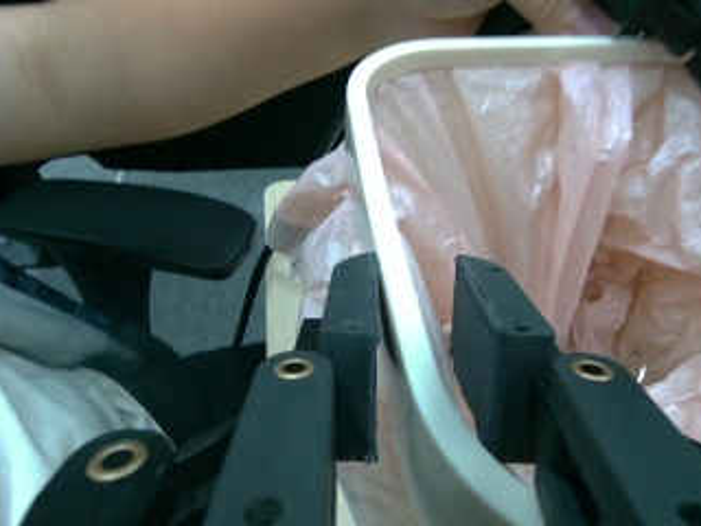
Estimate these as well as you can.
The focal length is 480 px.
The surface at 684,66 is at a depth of 17.5 cm.
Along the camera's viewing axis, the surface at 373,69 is 16.8 cm out.
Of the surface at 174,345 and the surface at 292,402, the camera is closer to the surface at 292,402.
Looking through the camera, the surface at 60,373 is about 41.0 cm away.
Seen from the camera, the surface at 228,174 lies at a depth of 163.4 cm.
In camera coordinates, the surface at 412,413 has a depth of 8.0 cm.
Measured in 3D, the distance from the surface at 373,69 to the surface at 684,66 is 12.0 cm.
